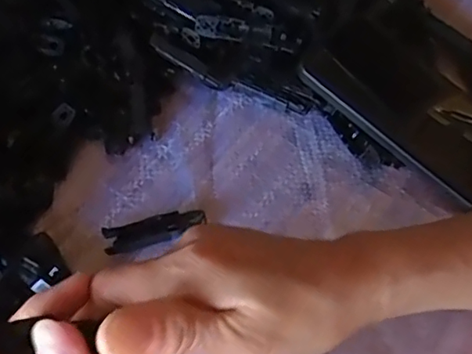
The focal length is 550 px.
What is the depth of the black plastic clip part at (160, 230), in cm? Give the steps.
Edges: (107, 241), (206, 217)
Actual size ≈ 6.6 cm
Size in pixels = √((206 - 107)² + (241 - 217)²) = 102 px
Depth = focal length × actual size / size in pixels = 550 × 6.6 / 102 = 35.6 cm
